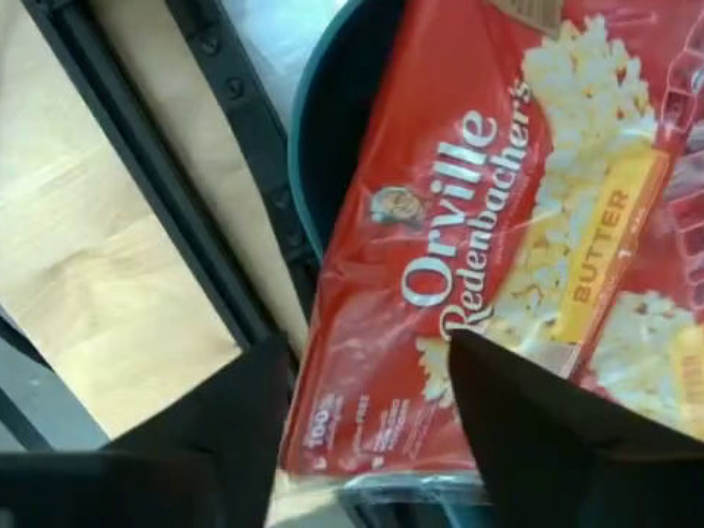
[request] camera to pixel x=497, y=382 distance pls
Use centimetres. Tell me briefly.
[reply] The depth of pixel x=497, y=382 is 8.1 cm.
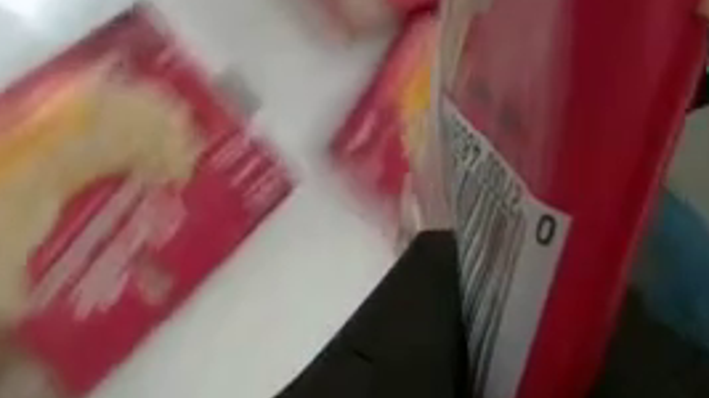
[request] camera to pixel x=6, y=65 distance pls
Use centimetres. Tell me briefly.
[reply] The depth of pixel x=6, y=65 is 34.3 cm.
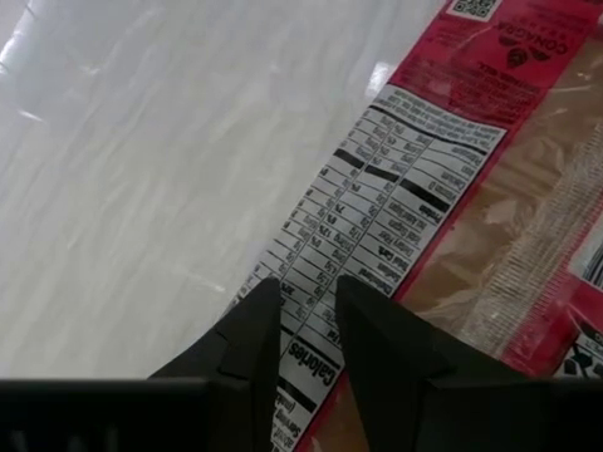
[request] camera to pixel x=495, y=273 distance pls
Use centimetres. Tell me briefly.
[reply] The depth of pixel x=495, y=273 is 10.1 cm.
